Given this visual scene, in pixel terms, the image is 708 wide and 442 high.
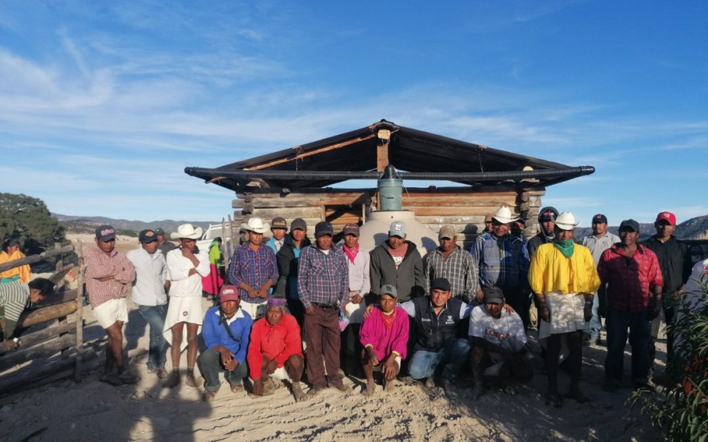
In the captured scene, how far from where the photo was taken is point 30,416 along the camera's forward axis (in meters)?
4.56

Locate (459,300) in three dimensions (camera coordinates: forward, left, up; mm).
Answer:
(5309, -1207, -912)

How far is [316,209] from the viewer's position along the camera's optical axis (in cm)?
953

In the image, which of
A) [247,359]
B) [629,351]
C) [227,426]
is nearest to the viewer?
[227,426]

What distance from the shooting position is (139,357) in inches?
262

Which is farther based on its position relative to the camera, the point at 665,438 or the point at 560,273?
the point at 560,273

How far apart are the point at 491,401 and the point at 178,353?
11.5ft

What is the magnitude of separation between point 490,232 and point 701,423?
342 cm

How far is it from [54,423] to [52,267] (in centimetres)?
2486

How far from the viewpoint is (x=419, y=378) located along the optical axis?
5.17 meters

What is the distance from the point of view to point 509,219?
18.9 feet

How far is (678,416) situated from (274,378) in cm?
385

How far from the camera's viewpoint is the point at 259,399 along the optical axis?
500 cm

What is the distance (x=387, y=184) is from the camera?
732 cm

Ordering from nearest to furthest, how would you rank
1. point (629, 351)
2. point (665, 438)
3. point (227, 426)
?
1. point (665, 438)
2. point (227, 426)
3. point (629, 351)

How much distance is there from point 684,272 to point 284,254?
4.76 m

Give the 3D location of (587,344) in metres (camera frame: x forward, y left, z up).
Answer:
(6.80, -3.40, -1.80)

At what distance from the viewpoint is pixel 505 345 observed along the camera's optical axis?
496 centimetres

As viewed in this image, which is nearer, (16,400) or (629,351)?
(16,400)

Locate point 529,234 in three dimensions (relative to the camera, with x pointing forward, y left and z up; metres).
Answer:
(8.96, -3.38, -0.26)

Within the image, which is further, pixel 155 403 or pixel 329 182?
pixel 329 182

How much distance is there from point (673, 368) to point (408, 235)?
338 centimetres

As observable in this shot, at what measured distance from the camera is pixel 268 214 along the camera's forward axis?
9.41 meters
